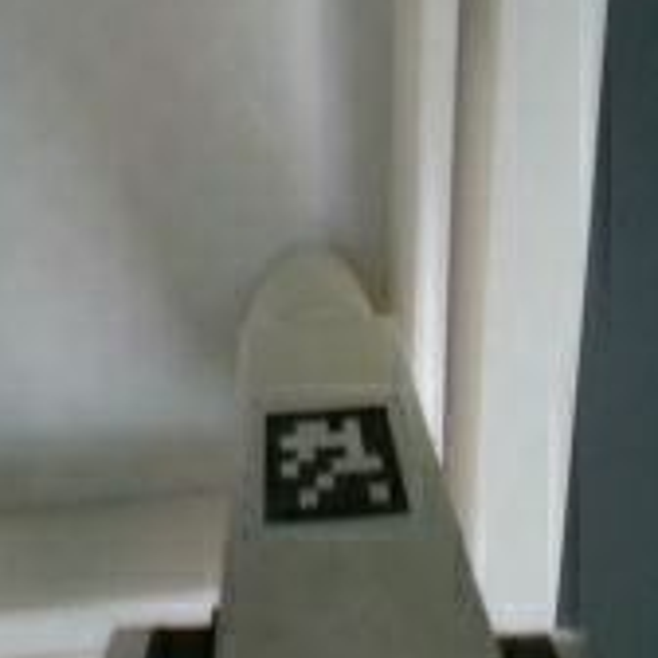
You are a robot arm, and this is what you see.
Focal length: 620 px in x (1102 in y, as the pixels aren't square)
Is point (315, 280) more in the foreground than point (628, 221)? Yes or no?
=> yes
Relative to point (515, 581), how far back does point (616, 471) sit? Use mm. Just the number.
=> 32
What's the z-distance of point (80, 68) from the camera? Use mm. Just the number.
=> 132
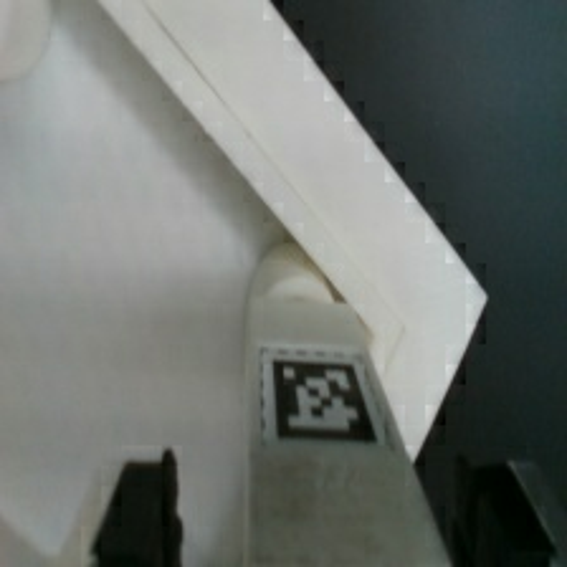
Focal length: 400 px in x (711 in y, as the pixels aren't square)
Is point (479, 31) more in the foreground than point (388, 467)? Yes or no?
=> no
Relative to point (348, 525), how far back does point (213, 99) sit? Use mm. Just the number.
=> 49
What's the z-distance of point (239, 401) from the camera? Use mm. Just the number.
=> 160
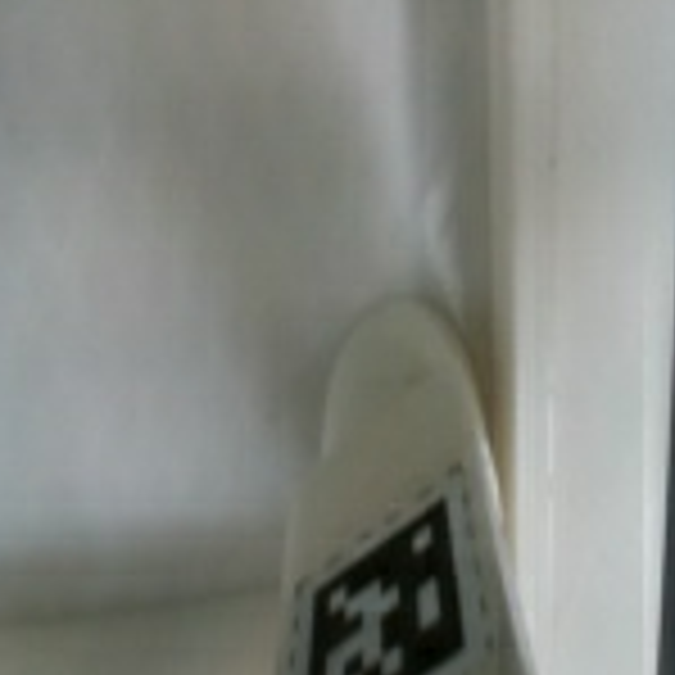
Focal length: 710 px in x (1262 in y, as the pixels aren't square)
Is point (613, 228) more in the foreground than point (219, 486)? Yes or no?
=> yes
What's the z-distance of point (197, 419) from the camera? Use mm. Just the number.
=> 153
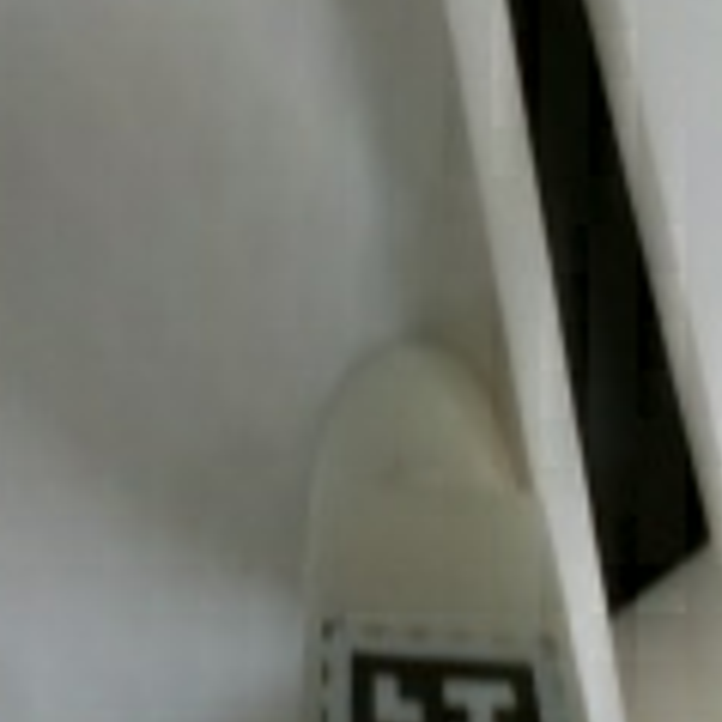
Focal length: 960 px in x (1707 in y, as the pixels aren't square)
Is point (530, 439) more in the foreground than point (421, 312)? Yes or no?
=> yes
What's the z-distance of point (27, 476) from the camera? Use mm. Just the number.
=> 155
